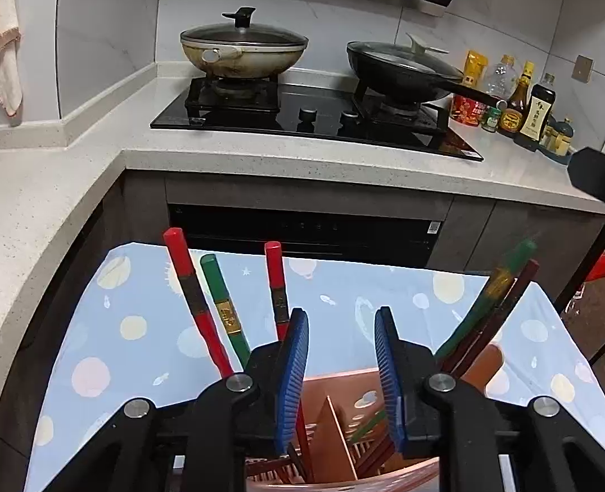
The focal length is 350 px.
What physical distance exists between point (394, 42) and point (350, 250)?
739 mm

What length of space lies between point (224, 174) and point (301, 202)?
0.157 m

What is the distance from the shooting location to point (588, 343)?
132.7 centimetres

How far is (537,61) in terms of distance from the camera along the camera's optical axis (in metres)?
0.986

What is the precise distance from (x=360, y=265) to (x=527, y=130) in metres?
0.879

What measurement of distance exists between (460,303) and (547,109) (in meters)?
0.834

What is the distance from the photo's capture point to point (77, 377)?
0.286 meters

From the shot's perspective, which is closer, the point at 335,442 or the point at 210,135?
the point at 335,442

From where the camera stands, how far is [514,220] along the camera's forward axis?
740 millimetres

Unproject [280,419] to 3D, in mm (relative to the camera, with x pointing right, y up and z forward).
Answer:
(-6, -41, 74)

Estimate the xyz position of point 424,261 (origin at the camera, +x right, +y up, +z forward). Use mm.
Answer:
(295, -39, 806)

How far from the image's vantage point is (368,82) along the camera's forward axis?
0.797 meters

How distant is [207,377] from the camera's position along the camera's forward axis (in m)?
0.319

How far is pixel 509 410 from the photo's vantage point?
66 mm

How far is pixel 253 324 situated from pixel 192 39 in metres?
0.642

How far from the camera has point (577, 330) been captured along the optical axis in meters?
1.402

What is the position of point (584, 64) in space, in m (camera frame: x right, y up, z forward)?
(0.981, 0.638, 0.788)

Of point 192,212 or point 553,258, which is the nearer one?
point 192,212

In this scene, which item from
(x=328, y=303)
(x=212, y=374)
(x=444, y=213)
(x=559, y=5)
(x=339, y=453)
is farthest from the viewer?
(x=559, y=5)

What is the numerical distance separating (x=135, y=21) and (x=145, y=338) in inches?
33.75

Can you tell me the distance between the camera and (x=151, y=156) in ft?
1.872

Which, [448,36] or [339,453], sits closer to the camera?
[339,453]

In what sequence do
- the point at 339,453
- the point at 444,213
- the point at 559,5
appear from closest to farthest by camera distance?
1. the point at 339,453
2. the point at 444,213
3. the point at 559,5
